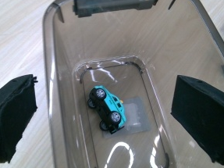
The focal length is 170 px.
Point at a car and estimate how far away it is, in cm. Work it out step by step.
Location: (109, 108)
Opposite edges: (95, 85), (119, 129)
Span in pixels = sqrt((119 - 95)^2 + (129 - 85)^2) = 50 px
Actual span ≈ 6.7 cm
Distance = focal length * actual span / span in pixels = 170 * 6.7 / 50 = 22.8 cm
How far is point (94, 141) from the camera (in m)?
0.245
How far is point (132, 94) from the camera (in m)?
0.272
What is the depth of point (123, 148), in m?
0.243
